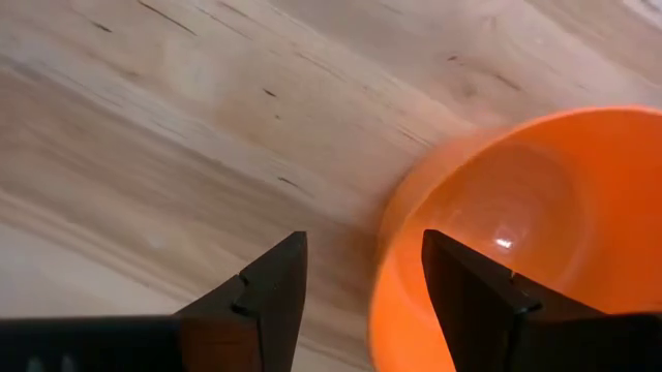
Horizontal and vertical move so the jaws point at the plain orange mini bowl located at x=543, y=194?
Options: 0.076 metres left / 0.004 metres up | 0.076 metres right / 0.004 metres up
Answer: 0.076 metres right / 0.004 metres up
